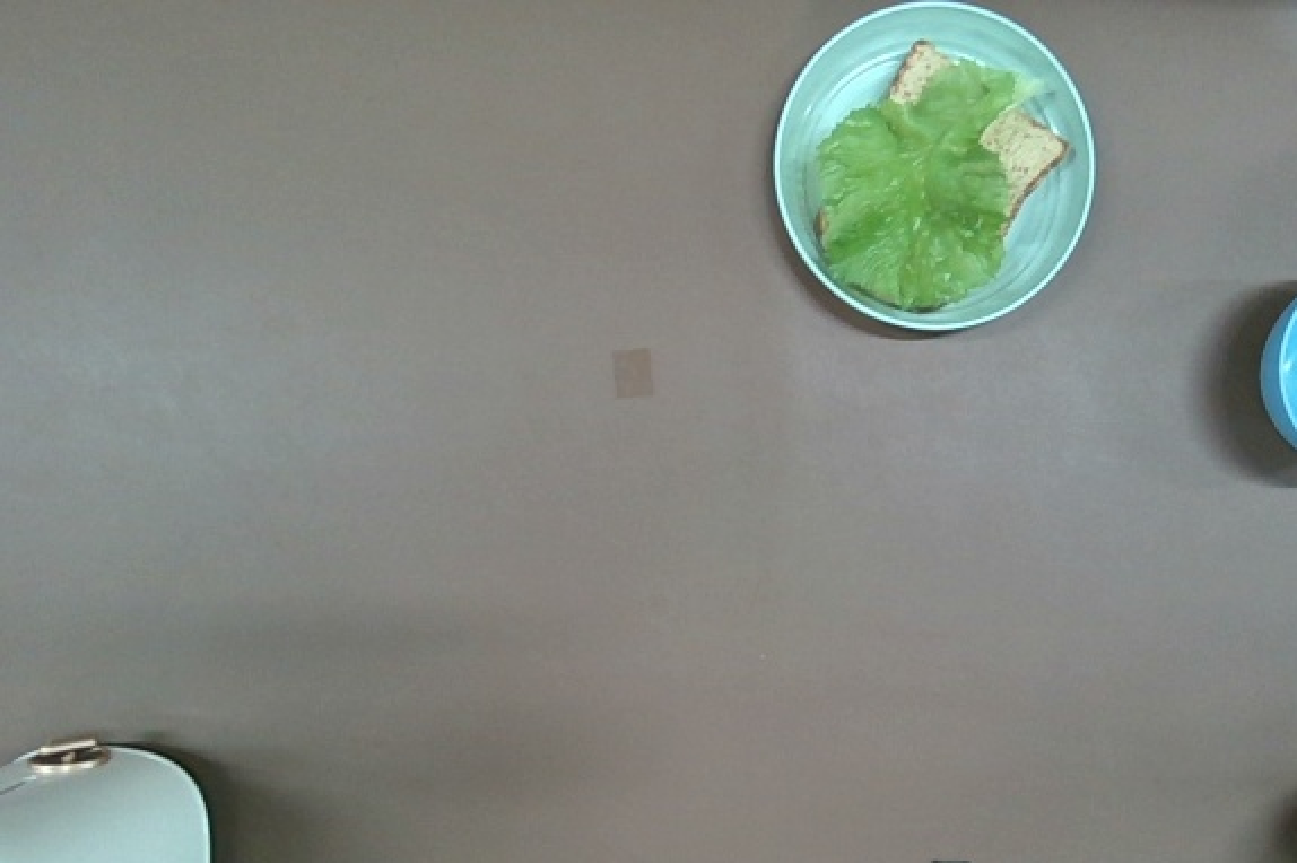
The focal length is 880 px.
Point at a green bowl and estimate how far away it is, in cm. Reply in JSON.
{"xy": [846, 77], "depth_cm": 55.0}
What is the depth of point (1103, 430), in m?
0.58
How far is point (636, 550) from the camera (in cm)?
57.4
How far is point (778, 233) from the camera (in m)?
0.56
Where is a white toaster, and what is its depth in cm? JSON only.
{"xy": [102, 823], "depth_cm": 48.5}
